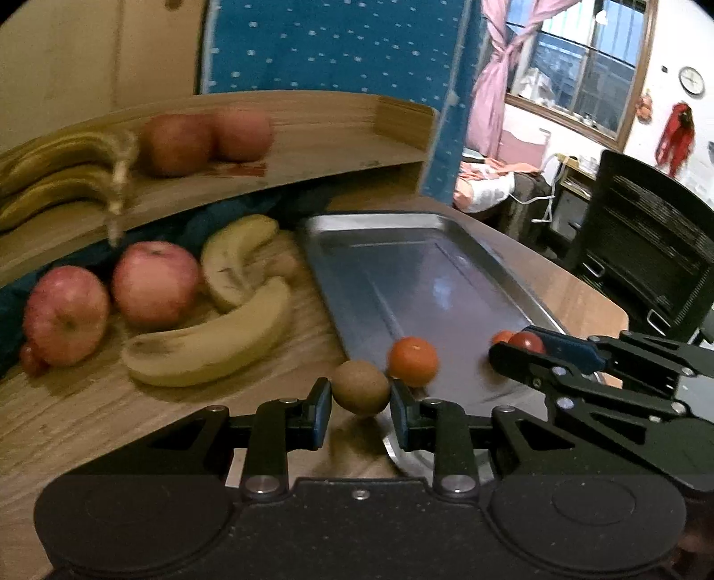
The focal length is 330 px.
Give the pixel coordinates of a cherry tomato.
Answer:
(30,359)

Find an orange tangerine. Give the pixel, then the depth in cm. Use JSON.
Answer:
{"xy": [413, 360], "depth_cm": 19.9}

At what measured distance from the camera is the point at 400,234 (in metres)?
0.370

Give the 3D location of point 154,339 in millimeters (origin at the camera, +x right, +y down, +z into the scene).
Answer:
(-123, 19, 172)

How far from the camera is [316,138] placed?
0.398 m

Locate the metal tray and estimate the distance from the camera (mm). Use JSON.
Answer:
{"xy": [420, 268], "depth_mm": 325}

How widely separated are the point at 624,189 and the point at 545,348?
0.751 m

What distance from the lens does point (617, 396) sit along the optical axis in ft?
0.314

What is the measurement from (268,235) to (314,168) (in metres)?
0.085

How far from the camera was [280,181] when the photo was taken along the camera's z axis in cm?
29.7

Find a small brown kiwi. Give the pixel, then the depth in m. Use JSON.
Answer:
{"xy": [360, 387], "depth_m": 0.141}

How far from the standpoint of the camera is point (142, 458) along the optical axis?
0.197 ft

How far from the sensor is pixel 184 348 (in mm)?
170

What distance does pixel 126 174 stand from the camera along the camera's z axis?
7.46 inches

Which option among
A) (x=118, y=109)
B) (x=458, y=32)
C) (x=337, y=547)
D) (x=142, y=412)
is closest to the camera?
(x=337, y=547)

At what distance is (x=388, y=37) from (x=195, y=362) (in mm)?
509

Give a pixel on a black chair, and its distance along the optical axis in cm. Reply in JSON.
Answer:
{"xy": [643, 250], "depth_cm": 60.6}

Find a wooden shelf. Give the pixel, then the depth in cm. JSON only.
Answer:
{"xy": [313, 147], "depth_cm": 36.9}

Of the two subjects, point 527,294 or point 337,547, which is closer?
point 337,547

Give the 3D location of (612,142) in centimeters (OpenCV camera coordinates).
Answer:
(171.8, -112.1, 156.2)

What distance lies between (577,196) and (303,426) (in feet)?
7.373

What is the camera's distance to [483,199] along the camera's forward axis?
5.535ft
